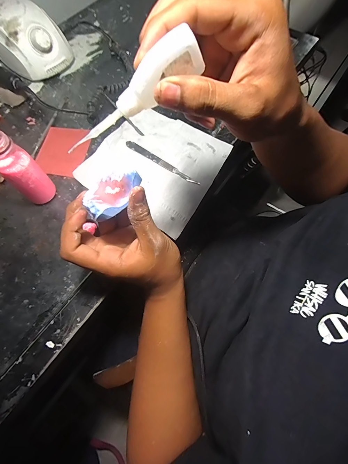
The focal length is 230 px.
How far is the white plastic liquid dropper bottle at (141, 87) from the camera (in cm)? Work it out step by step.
Edge pixels: (68, 151), (202, 56)
Physical size: about 11.6 cm
Size in the image = sqrt((202 - 68)^2 + (151 - 56)^2) = 164 px
Distance = focal length * physical size / size in the image = 230 * 11.6 / 164 = 16.3 cm
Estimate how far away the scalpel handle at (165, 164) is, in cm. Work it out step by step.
Edge pixels: (126, 142), (199, 184)
Physical size: about 13.2 cm
Size in the image = sqrt((199 - 126)^2 + (184 - 142)^2) = 84 px
Distance = focal length * physical size / size in the image = 230 * 13.2 / 84 = 36.1 cm
